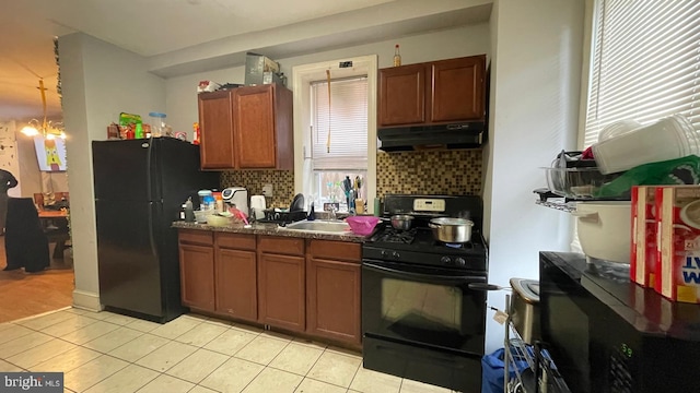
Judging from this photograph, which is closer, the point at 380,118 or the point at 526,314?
the point at 526,314

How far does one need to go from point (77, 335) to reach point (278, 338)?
170 cm

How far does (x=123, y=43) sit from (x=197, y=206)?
1.78 metres

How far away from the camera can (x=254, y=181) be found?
295cm

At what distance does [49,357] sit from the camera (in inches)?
77.6

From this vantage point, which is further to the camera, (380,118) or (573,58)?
(380,118)

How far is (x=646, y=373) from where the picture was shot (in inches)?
17.4

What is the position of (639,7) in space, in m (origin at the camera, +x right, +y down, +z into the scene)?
(1.16, -0.76, 1.08)

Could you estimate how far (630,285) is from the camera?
0.64 m

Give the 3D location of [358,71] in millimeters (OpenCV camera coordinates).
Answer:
(77, -1175, 2541)

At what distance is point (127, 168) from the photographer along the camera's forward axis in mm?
2443

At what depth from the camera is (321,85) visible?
2.74m

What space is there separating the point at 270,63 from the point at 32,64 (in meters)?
3.05

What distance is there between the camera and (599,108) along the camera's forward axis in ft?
4.41

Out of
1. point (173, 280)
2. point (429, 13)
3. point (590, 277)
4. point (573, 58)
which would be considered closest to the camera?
point (590, 277)

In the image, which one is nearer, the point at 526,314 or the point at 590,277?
the point at 590,277

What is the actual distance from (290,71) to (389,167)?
4.64 feet

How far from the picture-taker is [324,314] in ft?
6.71

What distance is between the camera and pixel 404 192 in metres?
2.41

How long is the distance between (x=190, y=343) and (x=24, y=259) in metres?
3.62

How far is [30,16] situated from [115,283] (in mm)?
2385

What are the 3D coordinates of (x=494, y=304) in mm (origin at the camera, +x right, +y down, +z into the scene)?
(917, 682, 1713)

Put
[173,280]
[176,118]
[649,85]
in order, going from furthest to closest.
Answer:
1. [176,118]
2. [173,280]
3. [649,85]
